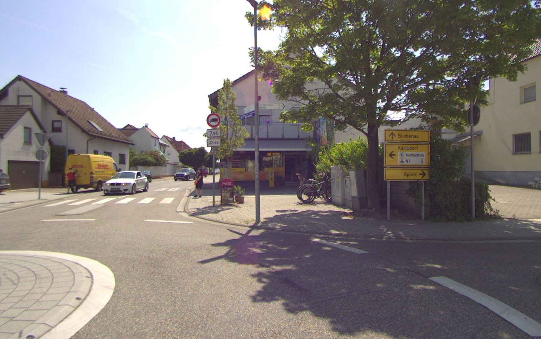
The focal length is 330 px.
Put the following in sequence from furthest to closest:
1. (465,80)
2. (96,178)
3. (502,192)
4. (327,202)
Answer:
(96,178) > (502,192) > (327,202) > (465,80)

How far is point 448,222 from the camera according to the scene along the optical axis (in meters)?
9.04

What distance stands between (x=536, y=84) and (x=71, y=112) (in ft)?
126

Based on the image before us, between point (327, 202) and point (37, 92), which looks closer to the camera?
point (327, 202)

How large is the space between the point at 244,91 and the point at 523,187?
60.4 ft

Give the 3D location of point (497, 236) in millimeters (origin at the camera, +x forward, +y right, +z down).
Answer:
(7512, 5052, 1421)

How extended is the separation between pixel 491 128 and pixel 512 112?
6.81 feet

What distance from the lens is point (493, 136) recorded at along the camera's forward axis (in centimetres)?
2355

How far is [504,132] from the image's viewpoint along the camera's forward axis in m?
22.6

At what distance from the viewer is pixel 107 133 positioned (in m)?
36.3

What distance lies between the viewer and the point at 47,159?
93.6 feet

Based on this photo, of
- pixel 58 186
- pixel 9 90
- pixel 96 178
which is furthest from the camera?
pixel 9 90

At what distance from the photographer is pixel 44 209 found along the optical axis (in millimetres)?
12132

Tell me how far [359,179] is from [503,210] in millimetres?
4988

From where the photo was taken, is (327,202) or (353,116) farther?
(327,202)

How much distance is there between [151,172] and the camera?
47.7m

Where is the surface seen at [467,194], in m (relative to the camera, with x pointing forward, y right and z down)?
(10.25, 5.99, 0.73)

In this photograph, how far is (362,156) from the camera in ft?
39.8

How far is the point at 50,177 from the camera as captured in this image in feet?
92.9

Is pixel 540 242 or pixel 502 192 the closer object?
pixel 540 242

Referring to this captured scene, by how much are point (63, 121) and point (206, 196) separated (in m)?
23.4

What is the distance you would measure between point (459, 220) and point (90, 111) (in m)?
42.2

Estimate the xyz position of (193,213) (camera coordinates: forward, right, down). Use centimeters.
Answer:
(1108, -260, 141)
